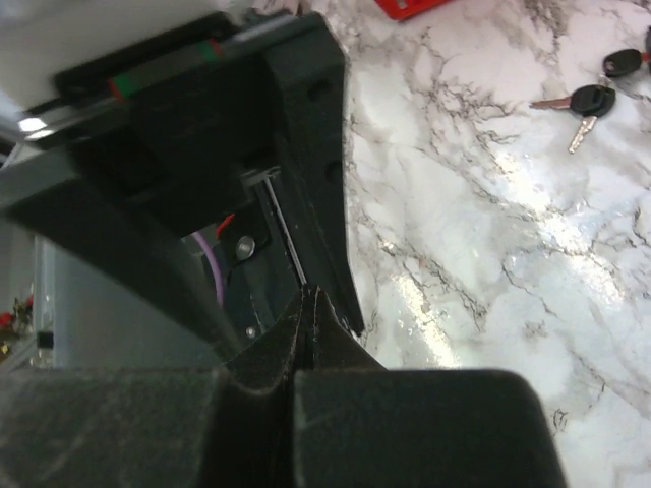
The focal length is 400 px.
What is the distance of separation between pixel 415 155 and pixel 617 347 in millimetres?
230

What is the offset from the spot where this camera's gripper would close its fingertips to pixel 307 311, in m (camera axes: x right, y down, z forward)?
(0.000, 0.000, -0.031)

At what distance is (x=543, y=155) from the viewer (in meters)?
0.325

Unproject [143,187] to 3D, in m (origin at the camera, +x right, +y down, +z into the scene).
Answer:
(-0.065, -0.021, 0.139)

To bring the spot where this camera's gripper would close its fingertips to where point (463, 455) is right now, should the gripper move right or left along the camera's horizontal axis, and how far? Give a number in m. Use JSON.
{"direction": "right", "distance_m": 0.016}

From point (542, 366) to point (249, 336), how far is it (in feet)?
0.951

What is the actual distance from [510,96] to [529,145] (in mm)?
54

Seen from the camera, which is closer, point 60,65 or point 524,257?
point 60,65

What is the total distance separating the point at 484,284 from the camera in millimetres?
324

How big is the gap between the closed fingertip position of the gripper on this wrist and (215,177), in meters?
0.058

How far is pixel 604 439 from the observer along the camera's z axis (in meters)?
0.257

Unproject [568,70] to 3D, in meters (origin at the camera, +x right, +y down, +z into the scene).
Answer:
(0.201, -0.147, 0.331)

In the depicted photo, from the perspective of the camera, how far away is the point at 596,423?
0.262m

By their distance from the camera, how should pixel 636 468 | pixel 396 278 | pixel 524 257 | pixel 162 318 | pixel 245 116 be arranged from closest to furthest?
pixel 245 116 < pixel 636 468 < pixel 524 257 < pixel 396 278 < pixel 162 318

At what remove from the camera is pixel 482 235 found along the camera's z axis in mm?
336

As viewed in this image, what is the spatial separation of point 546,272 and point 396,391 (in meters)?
0.314

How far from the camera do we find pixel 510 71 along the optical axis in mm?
359

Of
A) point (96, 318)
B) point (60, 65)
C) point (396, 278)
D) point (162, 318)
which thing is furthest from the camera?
point (96, 318)

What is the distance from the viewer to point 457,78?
1.272ft

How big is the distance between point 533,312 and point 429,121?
20.4 cm

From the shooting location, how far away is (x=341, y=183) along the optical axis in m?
0.141

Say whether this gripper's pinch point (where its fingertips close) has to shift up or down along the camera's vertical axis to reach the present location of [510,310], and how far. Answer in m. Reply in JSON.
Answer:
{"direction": "down", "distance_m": 0.030}

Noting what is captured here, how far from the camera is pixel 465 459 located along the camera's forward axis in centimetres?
2.9

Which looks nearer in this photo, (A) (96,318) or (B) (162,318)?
(B) (162,318)

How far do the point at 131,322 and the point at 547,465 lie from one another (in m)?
0.637

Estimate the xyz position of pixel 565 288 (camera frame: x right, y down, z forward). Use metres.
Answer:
(0.175, 0.031, 0.292)

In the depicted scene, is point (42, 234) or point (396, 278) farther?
point (396, 278)
